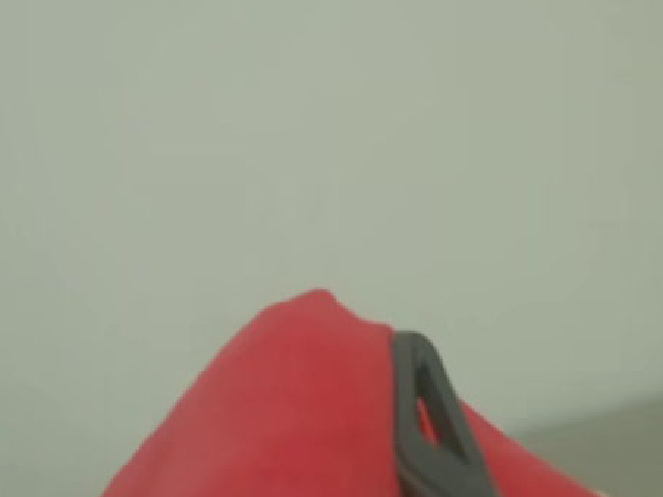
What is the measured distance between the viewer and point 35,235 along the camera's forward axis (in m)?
0.474

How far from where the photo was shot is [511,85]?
1.795 feet

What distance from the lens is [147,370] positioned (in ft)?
1.695

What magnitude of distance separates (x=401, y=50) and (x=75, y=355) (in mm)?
306

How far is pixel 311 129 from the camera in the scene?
1.688 ft

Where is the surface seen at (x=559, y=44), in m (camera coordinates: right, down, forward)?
(0.167, -0.148, 0.545)

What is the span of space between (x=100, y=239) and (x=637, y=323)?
1.547ft

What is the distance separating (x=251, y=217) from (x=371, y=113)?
0.112 meters

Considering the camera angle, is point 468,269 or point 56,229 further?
point 468,269

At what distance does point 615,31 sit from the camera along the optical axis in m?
0.555

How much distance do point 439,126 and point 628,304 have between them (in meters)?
0.255

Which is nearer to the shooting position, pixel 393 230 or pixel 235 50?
pixel 235 50

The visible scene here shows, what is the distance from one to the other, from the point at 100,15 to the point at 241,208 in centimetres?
15.1

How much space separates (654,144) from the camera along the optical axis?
602 mm

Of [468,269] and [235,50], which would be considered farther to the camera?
[468,269]

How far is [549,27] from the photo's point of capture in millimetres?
537

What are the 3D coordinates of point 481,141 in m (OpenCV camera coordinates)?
(0.115, -0.080, 0.558)

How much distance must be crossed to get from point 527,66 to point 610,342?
27.1 centimetres

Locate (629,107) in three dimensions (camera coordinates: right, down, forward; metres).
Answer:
(0.237, -0.111, 0.584)

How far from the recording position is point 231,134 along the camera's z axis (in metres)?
0.498

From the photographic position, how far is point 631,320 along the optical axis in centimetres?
65.4
